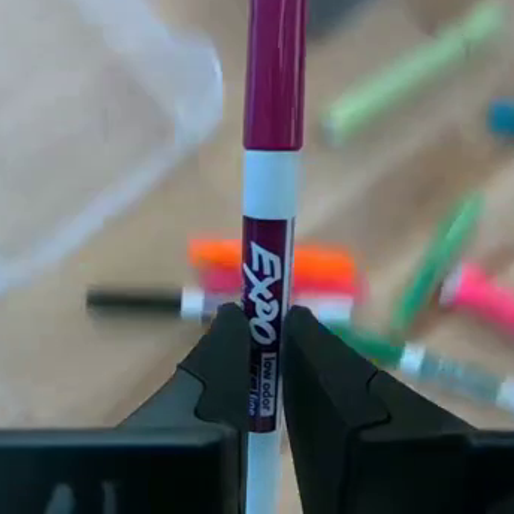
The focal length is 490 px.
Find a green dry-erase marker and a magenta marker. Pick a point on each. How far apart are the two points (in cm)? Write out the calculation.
Green dry-erase marker: pixel (396, 82), depth ~ 27.3 cm
Magenta marker: pixel (277, 12), depth ~ 8.3 cm
Offset across the image ~ 10.3 cm
Depth offset = 27.3 - 8.3 = 19.0 cm
Straight-line distance = sqrt(offset across the image**2 + depth offset**2) = sqrt(10.3**2 + 19.0**2) = 21.6 cm
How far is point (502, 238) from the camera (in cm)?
27.9
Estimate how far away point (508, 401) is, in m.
0.274
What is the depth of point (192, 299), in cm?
25.1
